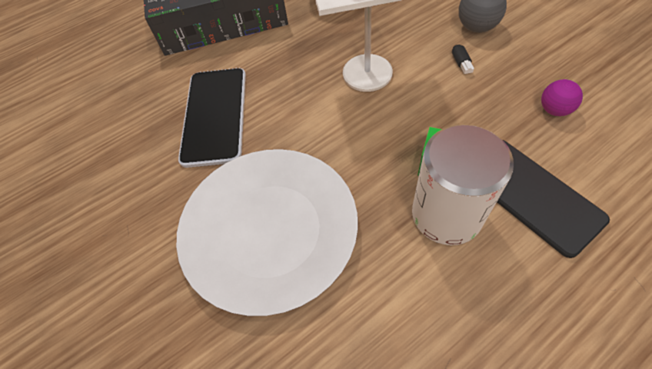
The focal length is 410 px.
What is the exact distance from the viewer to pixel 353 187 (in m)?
0.47

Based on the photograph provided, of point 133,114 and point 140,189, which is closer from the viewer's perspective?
point 140,189

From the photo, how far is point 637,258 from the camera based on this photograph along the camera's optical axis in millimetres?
399

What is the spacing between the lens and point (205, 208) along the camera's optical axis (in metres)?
0.45

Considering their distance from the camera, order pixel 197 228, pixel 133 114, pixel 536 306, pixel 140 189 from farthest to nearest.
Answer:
1. pixel 133 114
2. pixel 140 189
3. pixel 197 228
4. pixel 536 306

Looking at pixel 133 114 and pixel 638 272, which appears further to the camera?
pixel 133 114

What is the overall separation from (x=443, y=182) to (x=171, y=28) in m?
0.45

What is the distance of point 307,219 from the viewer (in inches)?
17.53

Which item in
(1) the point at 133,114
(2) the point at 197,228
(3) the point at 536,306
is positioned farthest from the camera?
(1) the point at 133,114

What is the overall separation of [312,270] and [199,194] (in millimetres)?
156

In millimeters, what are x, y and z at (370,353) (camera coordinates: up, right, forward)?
(-154, 40, 373)

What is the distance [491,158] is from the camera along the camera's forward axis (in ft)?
1.12

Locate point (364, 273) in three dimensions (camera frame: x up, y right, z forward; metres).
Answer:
(-0.090, 0.038, 0.413)

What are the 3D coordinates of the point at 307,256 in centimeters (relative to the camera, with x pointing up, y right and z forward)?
(-7.4, -2.0, 42.3)

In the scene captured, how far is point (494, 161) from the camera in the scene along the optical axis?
13.41 inches

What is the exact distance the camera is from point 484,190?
329 mm

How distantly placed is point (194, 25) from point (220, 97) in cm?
12.6

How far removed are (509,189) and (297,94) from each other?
0.945 feet

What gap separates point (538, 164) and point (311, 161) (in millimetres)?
258

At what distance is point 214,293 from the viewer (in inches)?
15.63

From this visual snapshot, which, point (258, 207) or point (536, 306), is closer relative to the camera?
point (536, 306)

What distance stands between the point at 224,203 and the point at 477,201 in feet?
0.88

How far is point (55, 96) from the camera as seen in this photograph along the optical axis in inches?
23.01
